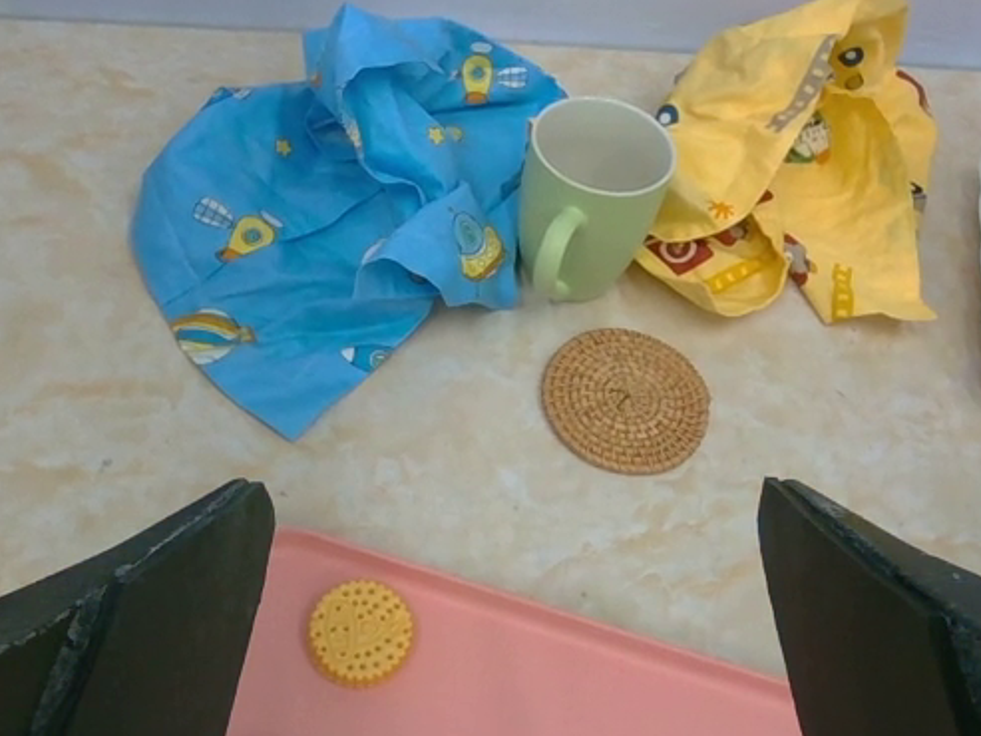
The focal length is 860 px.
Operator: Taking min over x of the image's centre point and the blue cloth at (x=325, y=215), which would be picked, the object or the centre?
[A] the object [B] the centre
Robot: [A] the object
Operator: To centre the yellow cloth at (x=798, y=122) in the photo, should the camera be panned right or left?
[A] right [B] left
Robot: [A] right
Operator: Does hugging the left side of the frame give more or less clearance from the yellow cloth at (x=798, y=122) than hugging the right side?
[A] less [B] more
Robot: [B] more
